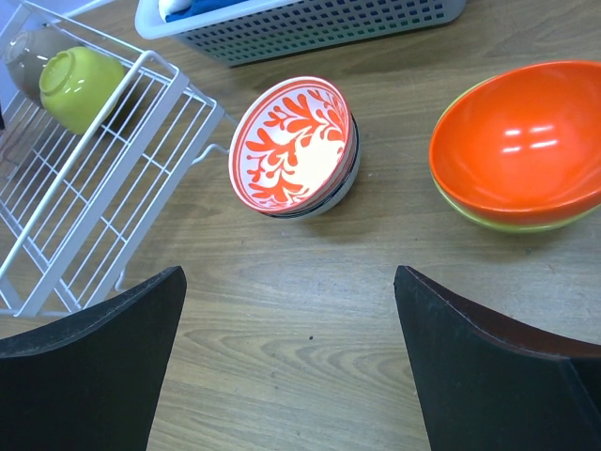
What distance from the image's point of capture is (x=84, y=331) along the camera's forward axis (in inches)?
3.36

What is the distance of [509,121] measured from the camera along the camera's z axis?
249mm

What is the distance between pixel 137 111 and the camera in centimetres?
50.7

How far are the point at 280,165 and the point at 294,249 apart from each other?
78mm

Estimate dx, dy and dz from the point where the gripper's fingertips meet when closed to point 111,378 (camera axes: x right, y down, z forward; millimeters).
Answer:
(-43, 19, -56)

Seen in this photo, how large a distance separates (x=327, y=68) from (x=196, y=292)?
0.892 ft

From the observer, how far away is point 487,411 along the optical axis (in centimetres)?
7.4

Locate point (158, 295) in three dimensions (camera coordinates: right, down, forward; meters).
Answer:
(-0.049, 0.023, 0.123)

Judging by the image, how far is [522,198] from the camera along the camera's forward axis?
0.773 feet

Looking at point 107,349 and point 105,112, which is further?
point 105,112

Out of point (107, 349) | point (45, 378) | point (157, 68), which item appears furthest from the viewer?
point (157, 68)

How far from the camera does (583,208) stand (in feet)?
0.622

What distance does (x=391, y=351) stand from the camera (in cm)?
28.4

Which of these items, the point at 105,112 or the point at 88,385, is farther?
the point at 105,112

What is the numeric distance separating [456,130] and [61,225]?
518 mm

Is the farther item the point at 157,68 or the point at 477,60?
the point at 157,68

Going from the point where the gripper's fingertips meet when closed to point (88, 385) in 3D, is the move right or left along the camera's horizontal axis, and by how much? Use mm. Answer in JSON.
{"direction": "left", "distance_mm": 43}

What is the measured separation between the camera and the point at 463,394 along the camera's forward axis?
86 mm

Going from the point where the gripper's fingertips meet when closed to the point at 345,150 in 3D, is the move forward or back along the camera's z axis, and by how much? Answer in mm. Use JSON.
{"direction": "forward", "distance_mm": 107}

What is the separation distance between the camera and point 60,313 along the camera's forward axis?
1.336ft

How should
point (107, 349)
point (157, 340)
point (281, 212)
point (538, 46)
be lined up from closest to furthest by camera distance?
1. point (107, 349)
2. point (157, 340)
3. point (281, 212)
4. point (538, 46)

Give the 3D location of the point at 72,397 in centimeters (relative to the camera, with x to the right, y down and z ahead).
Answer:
(-4.9, 3.6, 7.8)

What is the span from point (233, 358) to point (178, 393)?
0.228 ft

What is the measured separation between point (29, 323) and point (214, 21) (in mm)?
445

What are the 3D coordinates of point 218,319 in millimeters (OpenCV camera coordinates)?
(-82, 90, 358)

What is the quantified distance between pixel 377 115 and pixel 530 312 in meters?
0.209

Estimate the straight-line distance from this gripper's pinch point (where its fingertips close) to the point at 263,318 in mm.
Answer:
202
